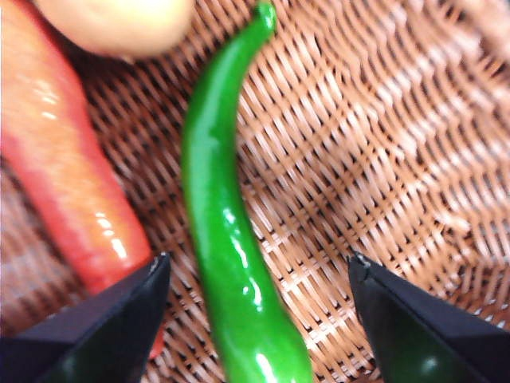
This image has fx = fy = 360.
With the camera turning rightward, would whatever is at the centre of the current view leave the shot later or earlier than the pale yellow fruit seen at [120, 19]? later
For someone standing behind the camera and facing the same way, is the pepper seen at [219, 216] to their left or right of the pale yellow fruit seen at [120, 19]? right
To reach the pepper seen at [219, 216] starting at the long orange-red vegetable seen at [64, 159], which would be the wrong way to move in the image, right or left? left
